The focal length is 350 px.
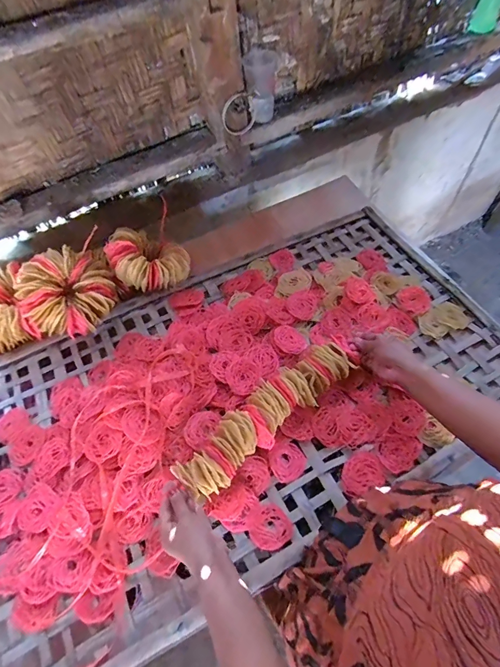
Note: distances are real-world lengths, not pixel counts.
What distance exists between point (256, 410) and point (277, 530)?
7.39 inches

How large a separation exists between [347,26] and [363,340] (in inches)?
31.31

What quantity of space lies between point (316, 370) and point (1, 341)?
0.617m

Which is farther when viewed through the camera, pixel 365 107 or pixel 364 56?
pixel 365 107

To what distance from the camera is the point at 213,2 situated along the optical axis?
0.650 metres

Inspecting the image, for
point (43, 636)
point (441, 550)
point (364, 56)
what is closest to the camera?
point (441, 550)

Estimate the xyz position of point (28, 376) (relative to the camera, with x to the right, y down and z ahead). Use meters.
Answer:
(-0.451, 0.088, 0.717)

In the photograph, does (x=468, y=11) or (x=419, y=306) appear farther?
(x=468, y=11)

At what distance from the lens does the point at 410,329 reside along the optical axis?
724mm

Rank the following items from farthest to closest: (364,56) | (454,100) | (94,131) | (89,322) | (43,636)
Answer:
(454,100) > (364,56) > (94,131) > (89,322) > (43,636)

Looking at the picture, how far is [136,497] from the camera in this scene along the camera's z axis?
577 millimetres

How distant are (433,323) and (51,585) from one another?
2.648 ft

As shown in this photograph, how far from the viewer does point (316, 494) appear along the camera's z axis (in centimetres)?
58.1

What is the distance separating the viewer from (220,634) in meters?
0.373

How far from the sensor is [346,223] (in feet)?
2.938

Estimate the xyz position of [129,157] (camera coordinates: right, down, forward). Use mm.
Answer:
(-304, -443, 886)

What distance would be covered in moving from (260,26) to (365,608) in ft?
3.385

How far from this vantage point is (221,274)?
84.7 centimetres

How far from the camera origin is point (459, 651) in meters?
0.205

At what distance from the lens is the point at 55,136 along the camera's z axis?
2.590 ft

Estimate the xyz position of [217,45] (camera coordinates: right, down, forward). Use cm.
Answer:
(-6.5, -57.7, 70.5)

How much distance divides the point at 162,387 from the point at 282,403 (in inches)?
8.60
